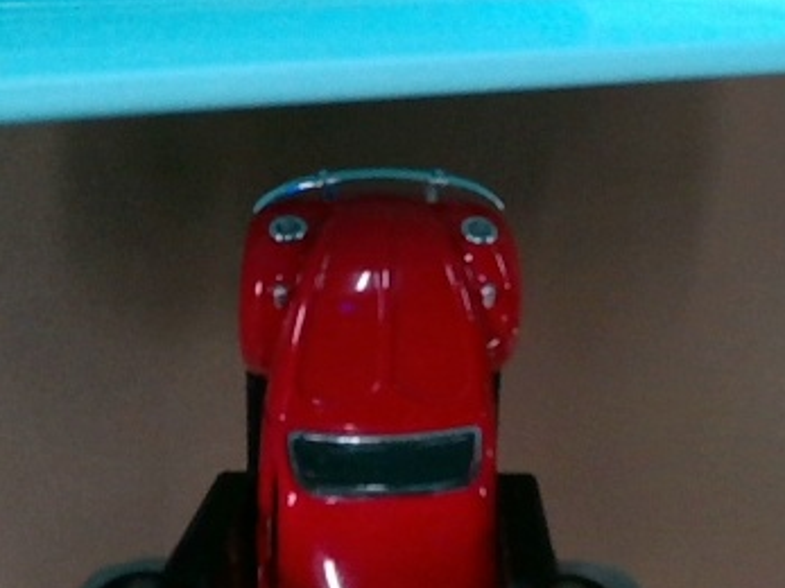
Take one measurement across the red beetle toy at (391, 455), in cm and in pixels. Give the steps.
Physical span: about 3.7 cm
Edges: (252, 455), (494, 455)
Span in the image = 494 - 252 = 242 px
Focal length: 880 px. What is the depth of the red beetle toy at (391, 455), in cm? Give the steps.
Distance from the camera = focal length * physical span / span in the image = 880 * 3.7 / 242 = 13.5 cm
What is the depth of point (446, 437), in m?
0.132
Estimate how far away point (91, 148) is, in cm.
16.7
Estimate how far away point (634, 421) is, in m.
0.226
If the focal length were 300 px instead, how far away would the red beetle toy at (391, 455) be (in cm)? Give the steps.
Distance from the camera = focal length * physical span / span in the image = 300 * 3.7 / 242 = 4.6 cm
